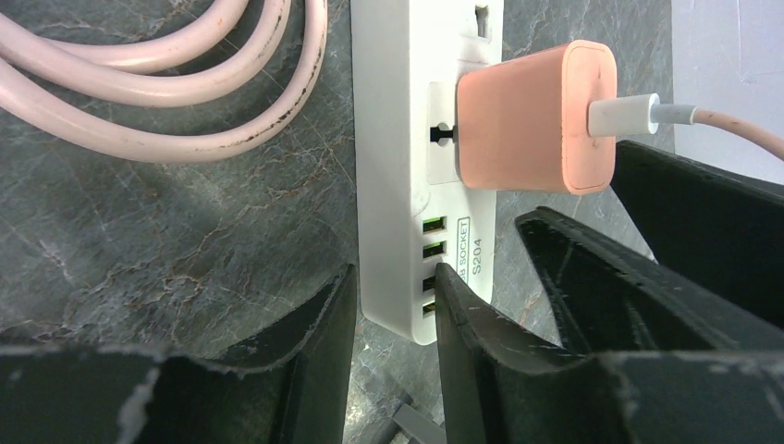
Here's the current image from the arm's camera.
The estimated width of the pink plug at (535,116) is 1.7in.
The distance from the camera to the white socket strip at (398,139) comes out to 5.2in.
